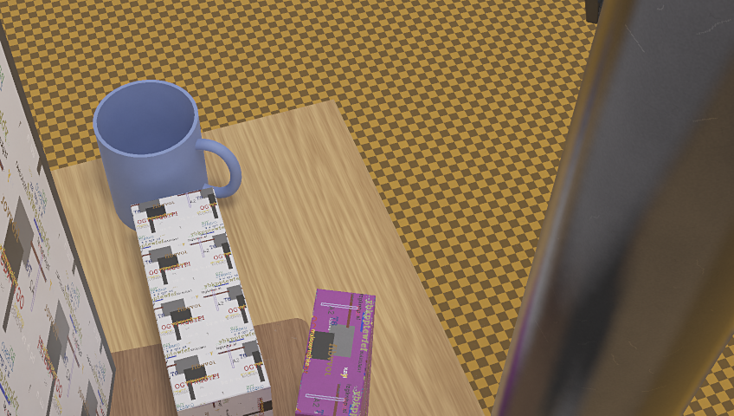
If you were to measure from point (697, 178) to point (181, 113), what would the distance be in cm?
70.6

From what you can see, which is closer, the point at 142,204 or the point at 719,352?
the point at 719,352

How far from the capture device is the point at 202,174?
0.93 m

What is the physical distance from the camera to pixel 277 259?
92.8 cm

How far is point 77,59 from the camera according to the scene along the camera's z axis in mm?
2344

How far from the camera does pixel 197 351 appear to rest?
79.2cm

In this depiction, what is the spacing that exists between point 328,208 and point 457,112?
53.32 inches

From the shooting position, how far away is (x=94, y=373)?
25.28 inches

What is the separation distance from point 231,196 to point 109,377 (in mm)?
311

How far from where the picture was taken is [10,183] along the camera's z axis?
0.47 m

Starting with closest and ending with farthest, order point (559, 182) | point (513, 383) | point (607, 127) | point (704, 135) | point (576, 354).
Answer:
point (704, 135) → point (607, 127) → point (559, 182) → point (576, 354) → point (513, 383)

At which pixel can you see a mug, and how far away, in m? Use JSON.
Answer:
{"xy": [153, 130], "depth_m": 0.953}

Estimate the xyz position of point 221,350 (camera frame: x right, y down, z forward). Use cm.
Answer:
(-10.9, 10.7, 79.3)

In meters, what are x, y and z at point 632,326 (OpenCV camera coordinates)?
(0.083, 0.037, 0.332)

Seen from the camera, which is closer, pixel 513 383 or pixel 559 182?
pixel 559 182

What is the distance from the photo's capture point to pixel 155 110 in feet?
3.06

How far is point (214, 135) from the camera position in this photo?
3.319 ft

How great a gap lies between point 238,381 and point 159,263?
0.411 feet
